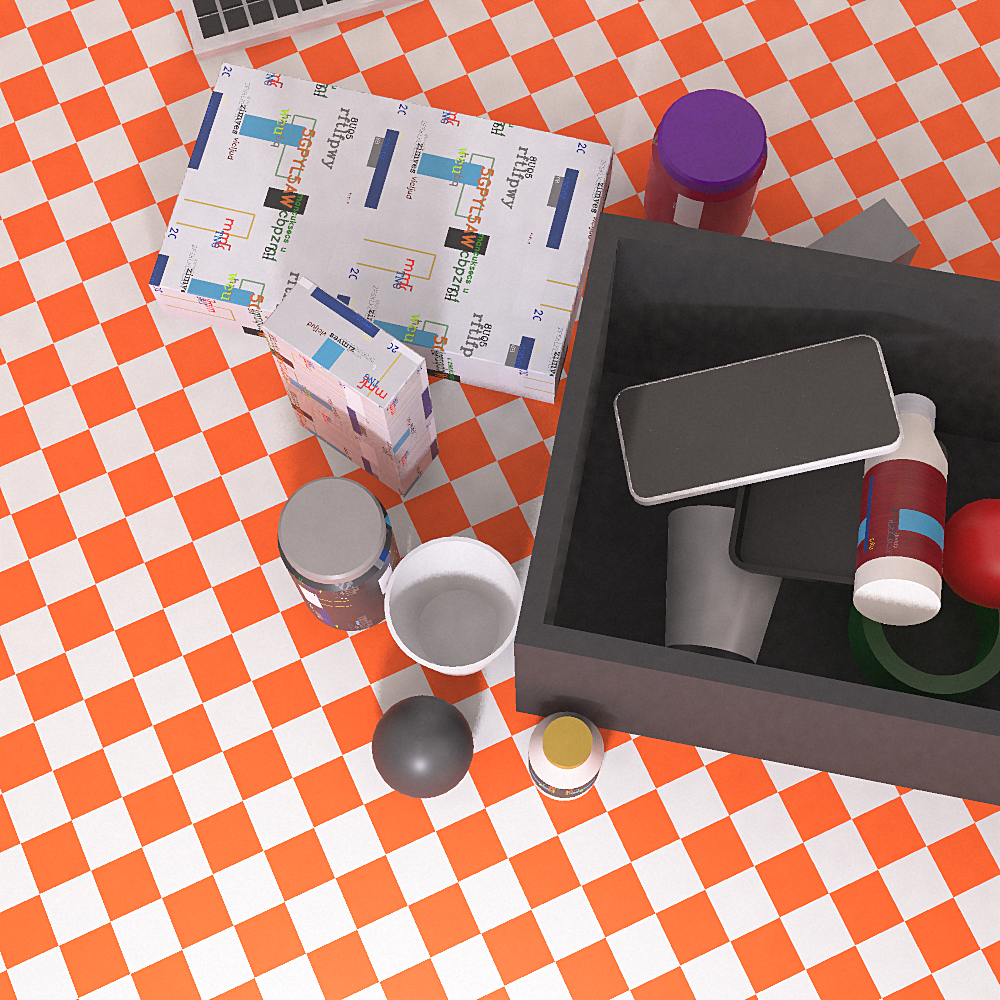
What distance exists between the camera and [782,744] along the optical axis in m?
1.05

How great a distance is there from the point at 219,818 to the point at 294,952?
0.326ft

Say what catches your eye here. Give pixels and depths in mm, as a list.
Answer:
- jar [338,551]: 1017 mm
- phone [757,420]: 994 mm

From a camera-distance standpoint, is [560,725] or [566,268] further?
[566,268]

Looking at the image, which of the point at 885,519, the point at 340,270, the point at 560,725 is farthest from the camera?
the point at 340,270

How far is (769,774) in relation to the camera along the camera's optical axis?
1.11 m

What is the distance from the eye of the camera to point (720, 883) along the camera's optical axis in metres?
1.09

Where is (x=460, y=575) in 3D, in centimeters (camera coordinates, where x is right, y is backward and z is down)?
(-2.6, -112.5, 5.0)

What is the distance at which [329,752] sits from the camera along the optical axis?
112.2 cm

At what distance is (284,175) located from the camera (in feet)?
3.88

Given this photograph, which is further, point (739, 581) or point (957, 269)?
point (957, 269)

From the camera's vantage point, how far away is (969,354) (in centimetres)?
104.4

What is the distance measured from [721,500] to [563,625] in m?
0.14

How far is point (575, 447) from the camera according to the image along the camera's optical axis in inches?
37.33

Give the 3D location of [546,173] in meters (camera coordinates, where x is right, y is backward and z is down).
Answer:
(0.032, -1.180, -0.226)

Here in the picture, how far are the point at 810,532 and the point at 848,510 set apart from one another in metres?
0.03

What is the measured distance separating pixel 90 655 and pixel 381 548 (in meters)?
0.25

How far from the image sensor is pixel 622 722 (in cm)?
108.7
